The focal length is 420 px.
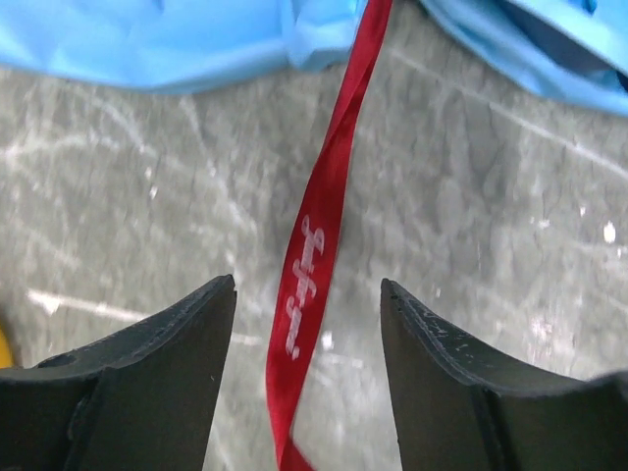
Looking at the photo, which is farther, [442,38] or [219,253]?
[219,253]

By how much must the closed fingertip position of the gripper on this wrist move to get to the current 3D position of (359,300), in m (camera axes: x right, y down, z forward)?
(0.026, 0.014, 0.063)

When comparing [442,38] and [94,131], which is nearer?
[442,38]

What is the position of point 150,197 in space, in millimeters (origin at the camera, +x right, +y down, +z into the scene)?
(-89, -20, 232)

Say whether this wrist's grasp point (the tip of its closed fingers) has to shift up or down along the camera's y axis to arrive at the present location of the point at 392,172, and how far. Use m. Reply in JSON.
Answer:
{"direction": "up", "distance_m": 0.049}

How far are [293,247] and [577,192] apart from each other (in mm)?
137

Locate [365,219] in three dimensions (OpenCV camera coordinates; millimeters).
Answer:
(26, -8, 211)

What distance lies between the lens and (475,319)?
7.97 inches

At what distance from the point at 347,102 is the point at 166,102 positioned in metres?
0.10

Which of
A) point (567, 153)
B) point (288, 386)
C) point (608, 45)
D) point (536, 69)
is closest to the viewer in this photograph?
point (608, 45)

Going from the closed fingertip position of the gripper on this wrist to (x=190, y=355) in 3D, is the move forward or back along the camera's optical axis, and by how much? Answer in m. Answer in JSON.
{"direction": "back", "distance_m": 0.046}

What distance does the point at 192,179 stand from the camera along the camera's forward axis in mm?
227

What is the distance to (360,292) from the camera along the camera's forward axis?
8.36 inches

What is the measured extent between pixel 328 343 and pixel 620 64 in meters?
0.17

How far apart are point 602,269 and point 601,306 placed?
0.057 ft

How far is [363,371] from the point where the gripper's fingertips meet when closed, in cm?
8.6

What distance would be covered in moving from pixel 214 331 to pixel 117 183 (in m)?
0.15

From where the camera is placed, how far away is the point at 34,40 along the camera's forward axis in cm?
16.4

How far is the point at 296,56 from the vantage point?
0.559 feet

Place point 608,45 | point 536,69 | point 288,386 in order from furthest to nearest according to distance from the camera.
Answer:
point 288,386 > point 536,69 > point 608,45

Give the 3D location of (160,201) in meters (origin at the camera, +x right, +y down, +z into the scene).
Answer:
(-0.083, -0.018, 0.231)

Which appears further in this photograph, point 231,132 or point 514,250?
point 231,132

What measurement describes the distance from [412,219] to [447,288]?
0.125ft

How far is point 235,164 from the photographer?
222 millimetres

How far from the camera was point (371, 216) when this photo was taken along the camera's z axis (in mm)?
210

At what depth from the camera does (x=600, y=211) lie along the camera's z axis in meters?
0.19

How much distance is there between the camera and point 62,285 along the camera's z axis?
0.24 m
